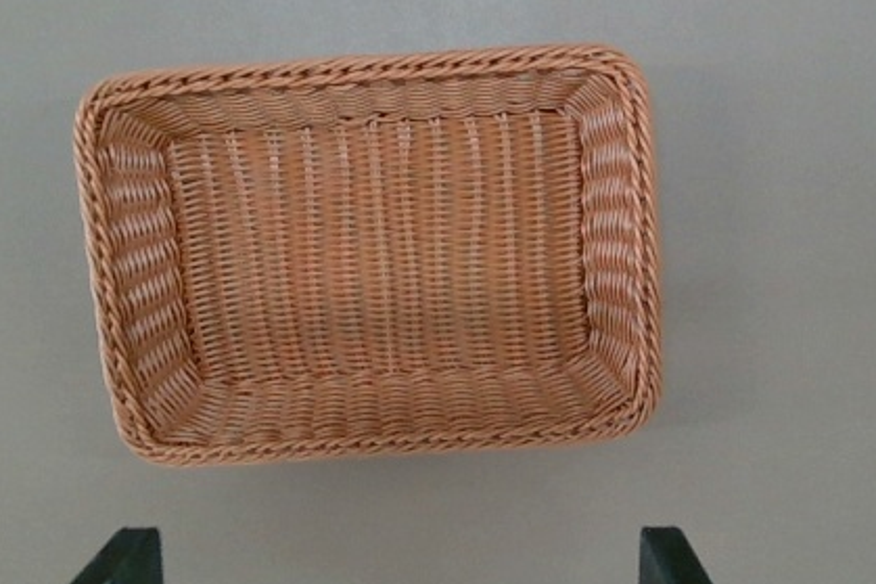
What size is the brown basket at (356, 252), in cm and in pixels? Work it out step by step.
Physical size ≈ 33.8 cm
Opposite edges: (92, 270), (654, 240)
Size in pixels = √((654 - 92)² + (270 - 240)²) = 563 px
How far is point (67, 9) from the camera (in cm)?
52.8
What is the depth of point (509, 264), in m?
0.548
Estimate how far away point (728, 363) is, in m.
0.567
